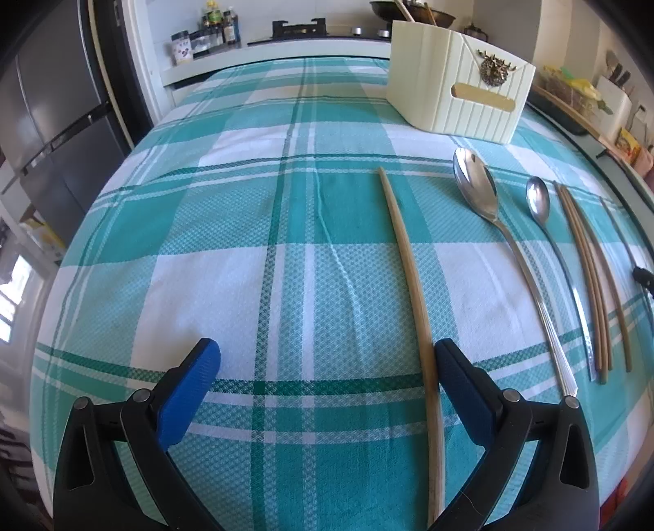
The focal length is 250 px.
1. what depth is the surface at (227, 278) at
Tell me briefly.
The camera is 13 centimetres from the surface at (227, 278).
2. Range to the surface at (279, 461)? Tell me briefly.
The depth is 8 centimetres.
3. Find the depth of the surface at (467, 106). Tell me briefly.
Somewhere near 20 centimetres.
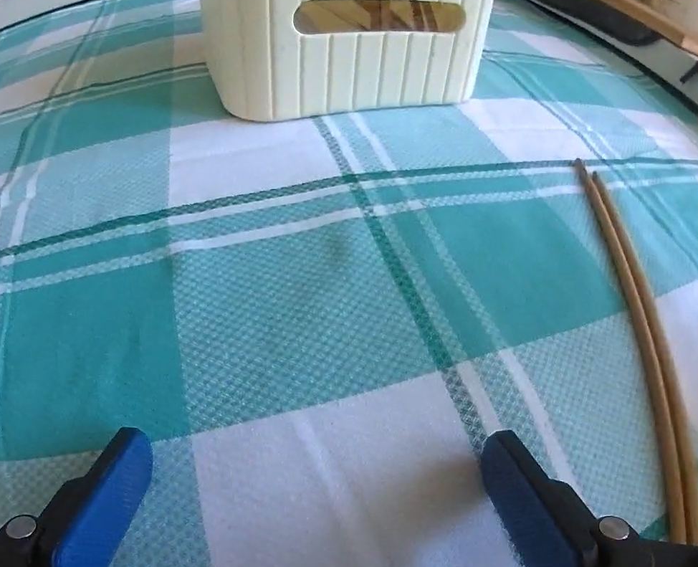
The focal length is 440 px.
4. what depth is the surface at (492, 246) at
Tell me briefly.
The camera is 17 centimetres from the surface at (492, 246).
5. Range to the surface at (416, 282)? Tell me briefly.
The depth is 16 centimetres.
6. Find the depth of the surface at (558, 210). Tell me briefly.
Somewhere near 20 centimetres.
